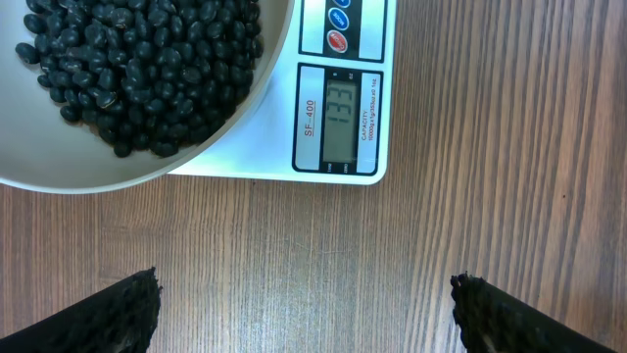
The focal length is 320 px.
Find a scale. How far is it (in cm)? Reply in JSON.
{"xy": [312, 138], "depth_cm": 19.9}
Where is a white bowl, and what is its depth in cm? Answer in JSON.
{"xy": [57, 160], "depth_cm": 14.6}
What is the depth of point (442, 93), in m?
0.221
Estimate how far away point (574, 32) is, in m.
0.222
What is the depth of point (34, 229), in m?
0.216
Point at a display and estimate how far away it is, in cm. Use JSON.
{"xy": [338, 153], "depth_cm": 20.2}
